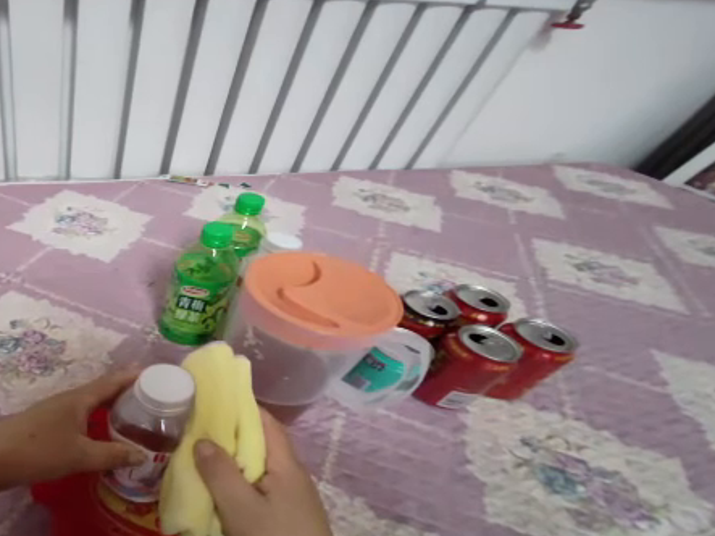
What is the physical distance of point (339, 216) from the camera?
975mm

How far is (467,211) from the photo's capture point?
1.140 meters

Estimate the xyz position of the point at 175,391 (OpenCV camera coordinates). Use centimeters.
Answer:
(-11.2, 11.0, 32.9)

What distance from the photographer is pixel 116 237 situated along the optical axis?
705 millimetres

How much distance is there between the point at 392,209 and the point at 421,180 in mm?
218

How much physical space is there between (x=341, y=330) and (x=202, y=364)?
0.368 ft

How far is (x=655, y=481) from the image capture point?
2.191ft

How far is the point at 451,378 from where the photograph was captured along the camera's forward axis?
0.606 meters

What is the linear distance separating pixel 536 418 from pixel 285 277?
380mm

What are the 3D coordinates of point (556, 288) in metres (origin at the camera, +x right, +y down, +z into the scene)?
(0.262, 0.035, 0.958)

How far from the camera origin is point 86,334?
0.527 meters

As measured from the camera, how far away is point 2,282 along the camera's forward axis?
1.768 ft

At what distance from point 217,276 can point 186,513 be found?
0.317 meters

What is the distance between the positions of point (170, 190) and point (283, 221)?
21.7cm

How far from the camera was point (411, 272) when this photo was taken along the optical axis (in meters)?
0.872

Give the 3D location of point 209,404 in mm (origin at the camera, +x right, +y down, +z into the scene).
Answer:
(-90, 119, 333)

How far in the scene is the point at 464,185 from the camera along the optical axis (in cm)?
127.2
